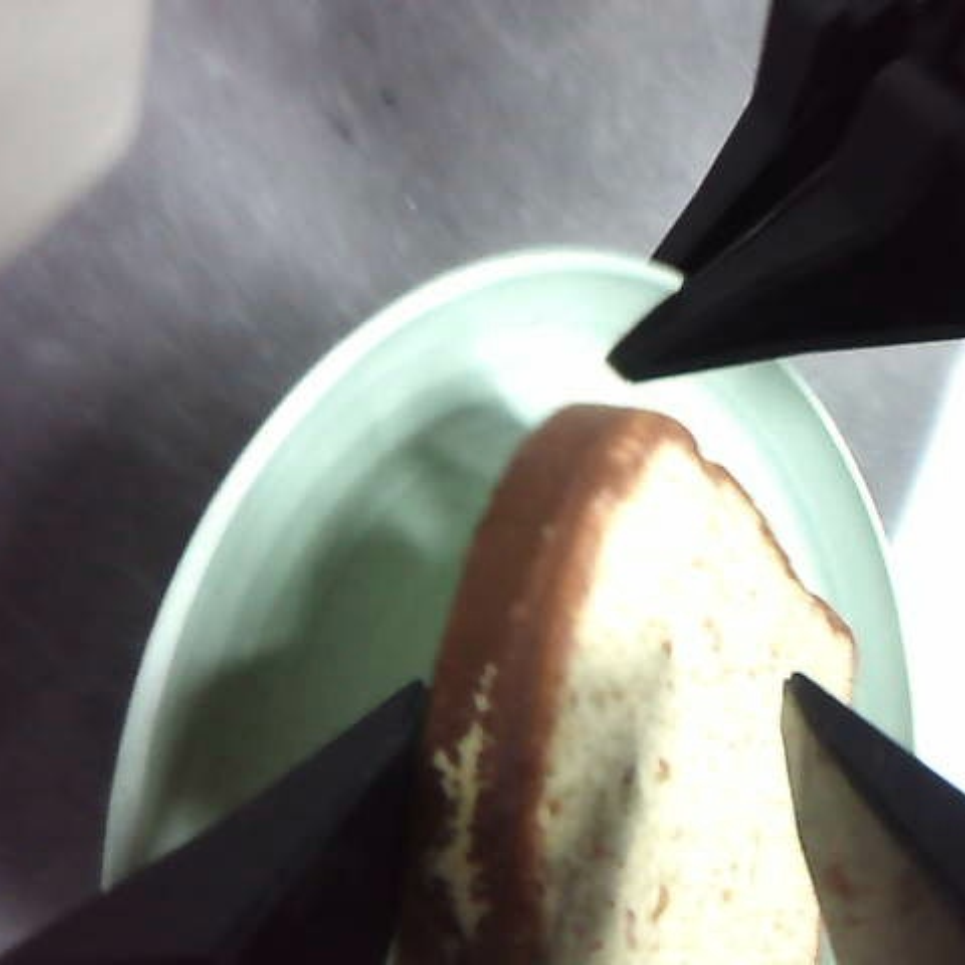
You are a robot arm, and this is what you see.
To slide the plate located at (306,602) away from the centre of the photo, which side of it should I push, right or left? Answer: Right.
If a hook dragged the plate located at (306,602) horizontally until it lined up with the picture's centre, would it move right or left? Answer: Right.
